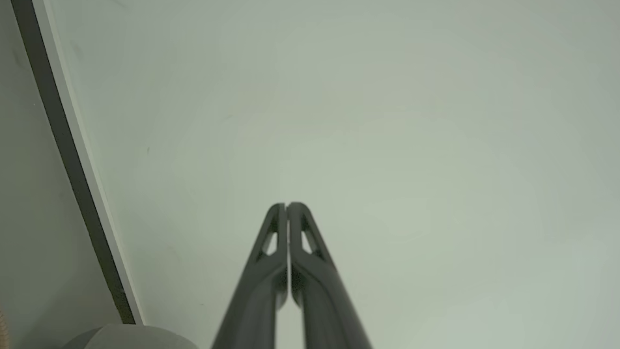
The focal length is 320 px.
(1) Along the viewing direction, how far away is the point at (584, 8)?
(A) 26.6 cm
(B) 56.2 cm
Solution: (B)
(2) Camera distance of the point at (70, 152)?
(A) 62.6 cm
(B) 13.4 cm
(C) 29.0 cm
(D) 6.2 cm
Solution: (A)
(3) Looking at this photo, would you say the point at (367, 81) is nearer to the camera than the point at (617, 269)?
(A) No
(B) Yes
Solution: (B)
